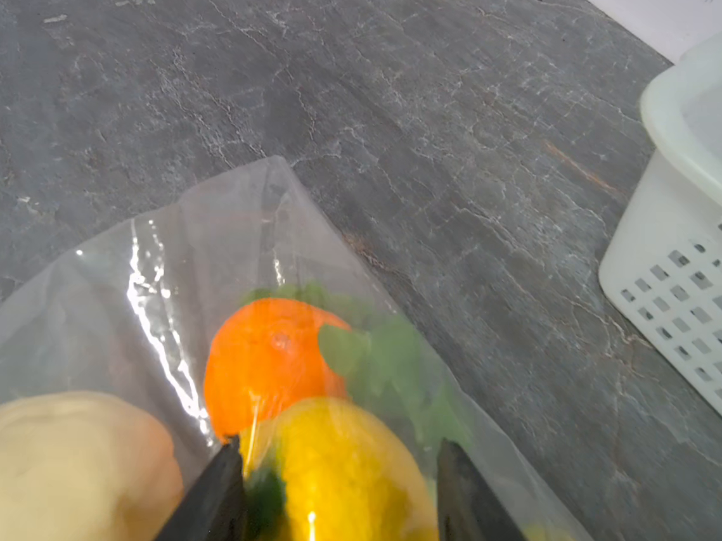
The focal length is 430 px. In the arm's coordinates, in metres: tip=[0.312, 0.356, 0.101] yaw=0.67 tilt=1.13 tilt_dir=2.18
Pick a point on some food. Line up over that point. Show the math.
Food: pixel (25, 519)
Going straight down, the gripper lands at: (333, 468)
Error right in the image ≈ -0.074 m
Error up in the image ≈ -0.006 m
Image right, in the arm's axes = (cos(yaw), sin(yaw)) = (cos(0.67), sin(0.67)) = (0.784, 0.621)
Image up, in the arm's axes = (-sin(yaw), cos(yaw)) = (-0.621, 0.784)
Move = error right × image right + error up × image up = -0.074 × (0.784, 0.621) + (-0.006) × (-0.621, 0.784) = (-0.054, -0.051) m
Target = tip + move = (0.312, 0.356) + (-0.054, -0.051) = (0.258, 0.305) m
Length of the move = √((-0.054)² + (-0.051)²) = 0.074 m
Lined up to begin with (within 0.02 m)? 0.074 ≥ 0.02, so no
